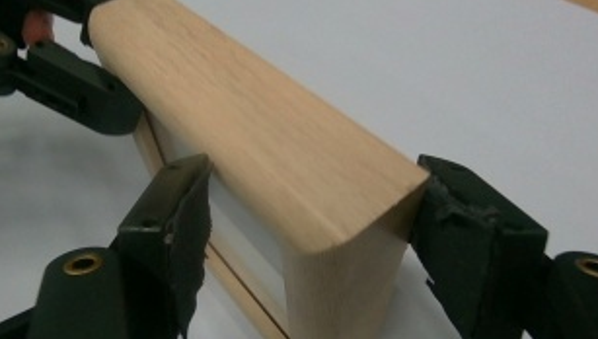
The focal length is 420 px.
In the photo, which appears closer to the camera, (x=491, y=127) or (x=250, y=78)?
(x=250, y=78)

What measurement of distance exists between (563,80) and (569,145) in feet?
0.205

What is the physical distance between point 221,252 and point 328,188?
12.3 cm

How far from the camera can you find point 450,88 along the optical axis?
0.292 m

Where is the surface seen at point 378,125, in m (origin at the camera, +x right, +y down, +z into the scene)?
(0.049, -0.027, 0.270)

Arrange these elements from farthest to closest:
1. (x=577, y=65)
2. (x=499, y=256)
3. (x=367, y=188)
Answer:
(x=577, y=65), (x=367, y=188), (x=499, y=256)

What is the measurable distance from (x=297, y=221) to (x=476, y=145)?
7.64 inches

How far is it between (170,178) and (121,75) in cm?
7.0

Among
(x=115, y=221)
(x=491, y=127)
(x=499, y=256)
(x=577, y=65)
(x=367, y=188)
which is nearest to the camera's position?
(x=499, y=256)

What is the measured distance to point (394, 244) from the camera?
3.76 inches

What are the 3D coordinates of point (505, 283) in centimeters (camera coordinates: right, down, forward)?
(3.4, 1.9, 7.2)

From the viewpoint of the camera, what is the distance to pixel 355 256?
0.324 feet

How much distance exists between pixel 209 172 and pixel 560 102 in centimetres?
26.6

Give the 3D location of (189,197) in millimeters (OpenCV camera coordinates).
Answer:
(-20, 5, 78)

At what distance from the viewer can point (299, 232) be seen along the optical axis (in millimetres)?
95

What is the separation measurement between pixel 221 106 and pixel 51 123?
0.715 feet

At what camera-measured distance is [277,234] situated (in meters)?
0.100

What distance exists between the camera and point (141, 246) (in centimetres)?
6.7

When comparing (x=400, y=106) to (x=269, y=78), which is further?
(x=400, y=106)

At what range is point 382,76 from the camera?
30.2cm

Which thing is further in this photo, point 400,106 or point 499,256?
point 400,106

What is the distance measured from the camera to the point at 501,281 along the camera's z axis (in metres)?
0.072

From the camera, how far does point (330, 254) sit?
9.3cm
